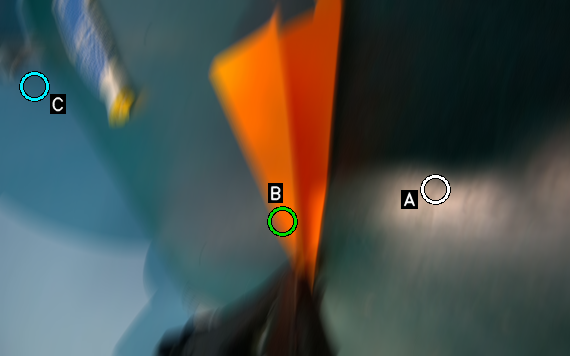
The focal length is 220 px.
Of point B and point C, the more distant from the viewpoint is point C.
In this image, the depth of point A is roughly 96mm.
